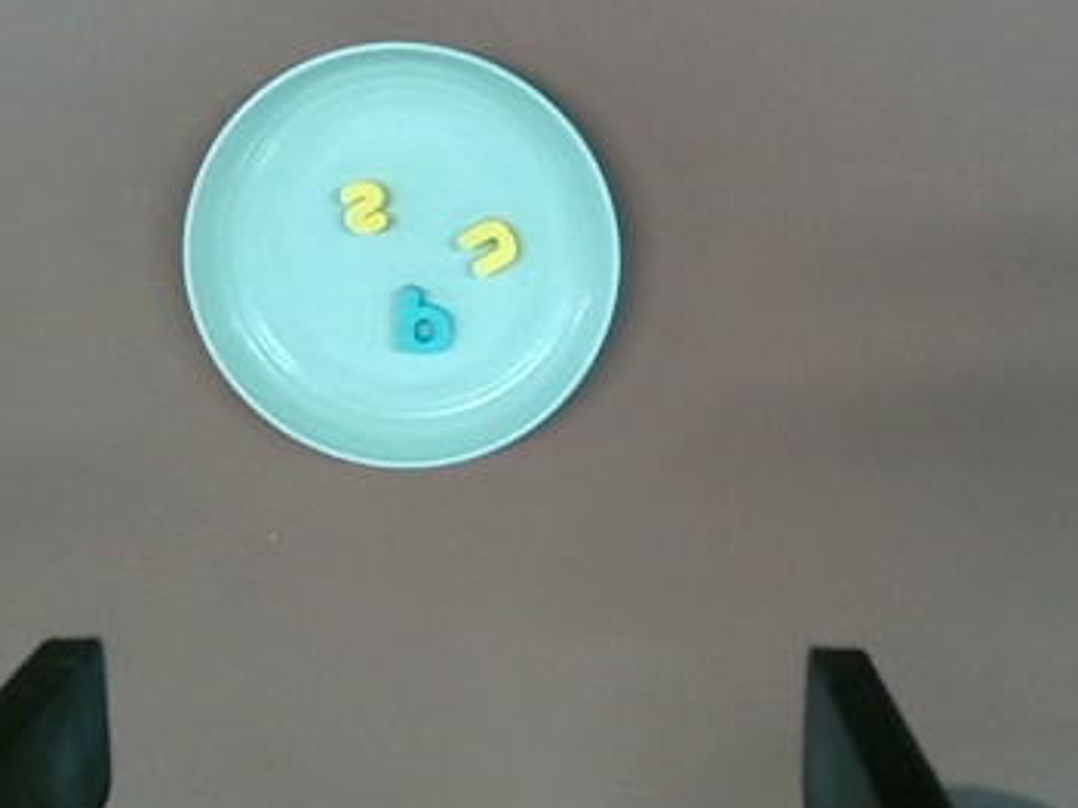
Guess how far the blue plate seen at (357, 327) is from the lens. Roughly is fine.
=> Depth: 57 centimetres.
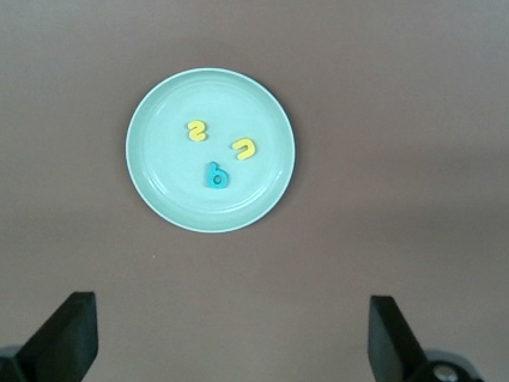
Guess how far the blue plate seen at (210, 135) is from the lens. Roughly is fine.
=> Depth: 56 centimetres.
